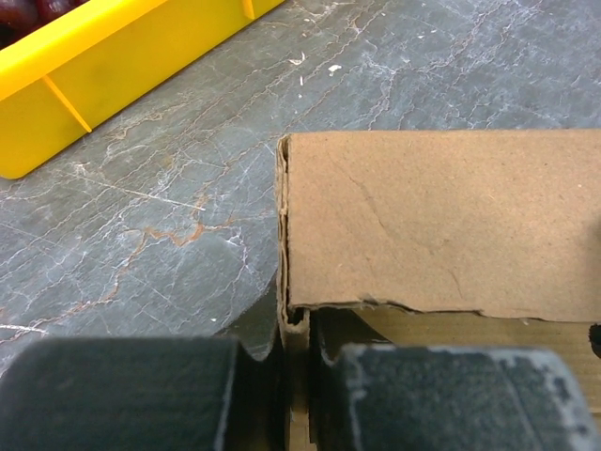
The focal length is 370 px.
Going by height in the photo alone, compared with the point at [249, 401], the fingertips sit higher.
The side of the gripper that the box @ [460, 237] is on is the right.
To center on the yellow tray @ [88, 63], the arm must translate left.
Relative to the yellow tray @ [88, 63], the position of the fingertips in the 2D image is lower.
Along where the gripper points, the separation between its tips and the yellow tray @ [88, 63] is 9.7 cm.
